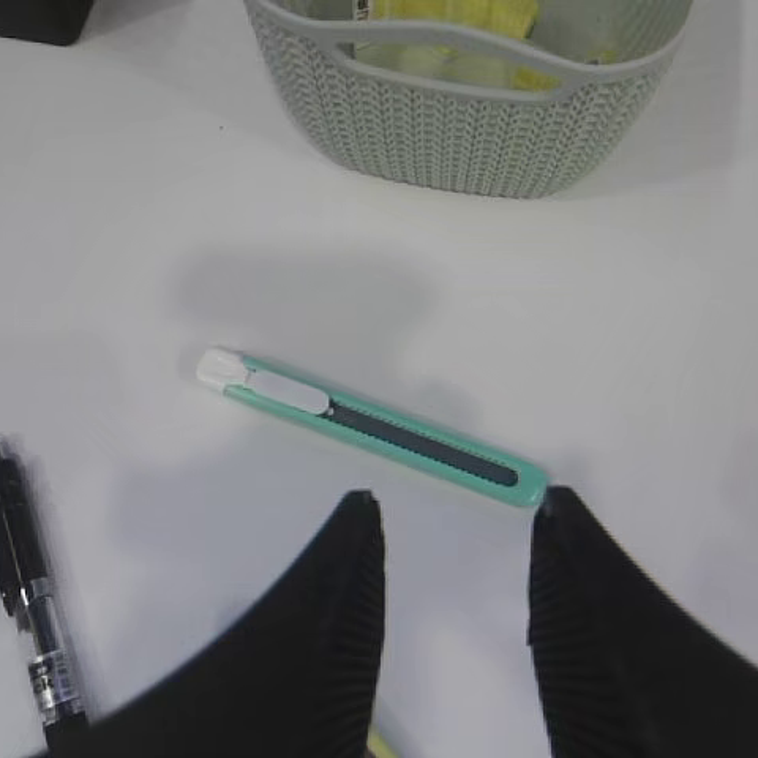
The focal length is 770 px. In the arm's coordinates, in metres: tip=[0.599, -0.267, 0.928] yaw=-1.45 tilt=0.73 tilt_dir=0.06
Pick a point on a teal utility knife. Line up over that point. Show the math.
Teal utility knife: pixel (270, 387)
Going straight down, the gripper lands at: (419, 556)
Error right in the picture ≈ -0.053 m
Error up in the picture ≈ 0.057 m
Picture right, in the arm's axes = (cos(yaw), sin(yaw)) = (cos(-1.45), sin(-1.45)) = (0.121, -0.993)
Picture up, in the arm's axes = (-sin(yaw), cos(yaw)) = (0.993, 0.121)
Move = error right × picture right + error up × picture up = -0.053 × (0.121, -0.993) + 0.057 × (0.993, 0.121) = (0.050, 0.060) m
Target = tip + move = (0.599, -0.267) + (0.050, 0.060) = (0.649, -0.207) m
Distance to move = √(0.050² + 0.060²) = 0.078 m
Lined up before the move (within 0.02 m)? 0.078 ≥ 0.02, so no
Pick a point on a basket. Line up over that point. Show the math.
Basket: pixel (392, 125)
Going straight down, the gripper lands at: (419, 556)
Error right in the picture ≈ -0.011 m
Error up in the picture ≈ 0.142 m
Picture right, in the arm's axes = (cos(yaw), sin(yaw)) = (cos(-1.45), sin(-1.45)) = (0.121, -0.993)
Picture up, in the arm's axes = (-sin(yaw), cos(yaw)) = (0.993, 0.121)
Move = error right × picture right + error up × picture up = -0.011 × (0.121, -0.993) + 0.142 × (0.993, 0.121) = (0.140, 0.028) m
Target = tip + move = (0.599, -0.267) + (0.140, 0.028) = (0.739, -0.239) m
Distance to move = √(0.140² + 0.028²) = 0.143 m
Lined up before the move (within 0.02 m)? 0.143 ≥ 0.02, so no
